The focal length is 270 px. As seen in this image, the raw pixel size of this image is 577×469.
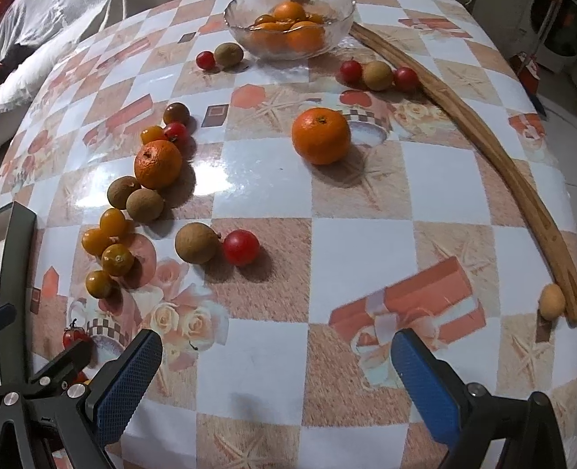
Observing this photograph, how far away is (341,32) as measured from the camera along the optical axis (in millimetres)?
189

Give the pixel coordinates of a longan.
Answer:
(551, 302)

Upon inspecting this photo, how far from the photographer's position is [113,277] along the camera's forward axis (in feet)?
0.560

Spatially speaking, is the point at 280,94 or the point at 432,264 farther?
the point at 280,94

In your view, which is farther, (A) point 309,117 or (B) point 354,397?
(A) point 309,117

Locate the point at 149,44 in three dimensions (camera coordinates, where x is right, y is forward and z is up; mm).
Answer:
(-187, 275, 270)

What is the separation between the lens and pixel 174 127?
18.5 centimetres

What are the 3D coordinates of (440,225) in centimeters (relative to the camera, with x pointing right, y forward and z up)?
(10.0, 16.0, 0.7)

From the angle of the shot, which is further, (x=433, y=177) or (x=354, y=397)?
(x=433, y=177)

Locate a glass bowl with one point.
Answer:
(238, 27)

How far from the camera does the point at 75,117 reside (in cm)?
24.7

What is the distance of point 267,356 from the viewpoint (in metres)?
0.145

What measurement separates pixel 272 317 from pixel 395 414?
0.318 ft

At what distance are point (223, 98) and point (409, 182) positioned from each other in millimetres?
166

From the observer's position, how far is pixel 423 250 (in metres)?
0.156

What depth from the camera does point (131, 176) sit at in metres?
0.180

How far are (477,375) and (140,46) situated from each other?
1.675 ft

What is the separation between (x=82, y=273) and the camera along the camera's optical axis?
0.175 m

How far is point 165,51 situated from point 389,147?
28.9 centimetres
